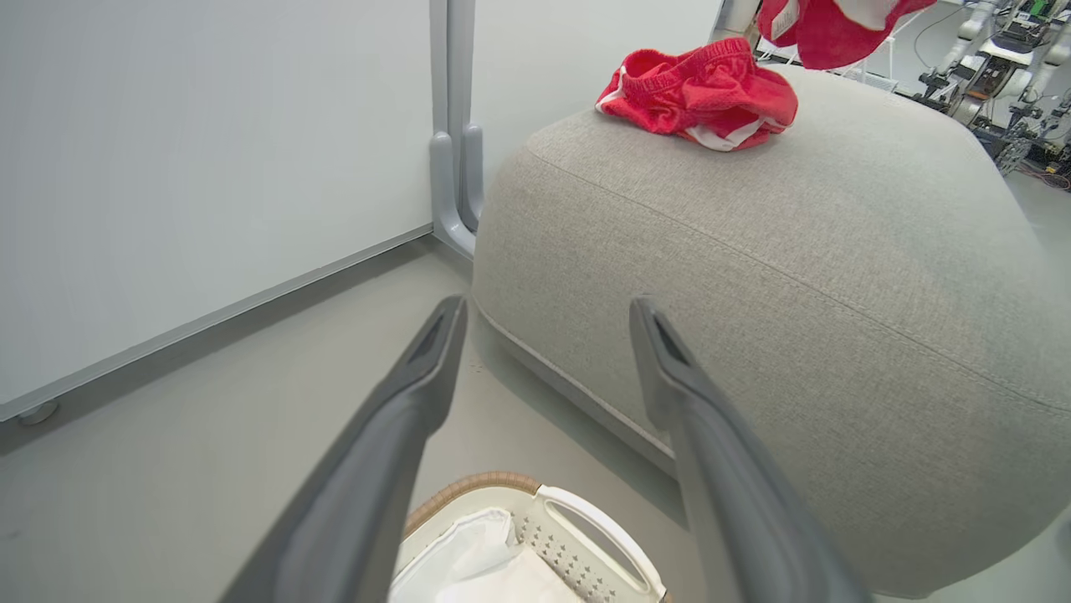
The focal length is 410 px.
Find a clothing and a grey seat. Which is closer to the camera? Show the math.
Clothing: at (700, 95), depth: about 36.1 cm
Grey seat: at (831, 252), depth: about 31.1 cm
Comparison: 31.1 < 36.1
Answer: grey seat
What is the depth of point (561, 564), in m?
0.375
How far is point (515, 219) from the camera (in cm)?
42.9
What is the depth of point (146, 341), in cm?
48.1
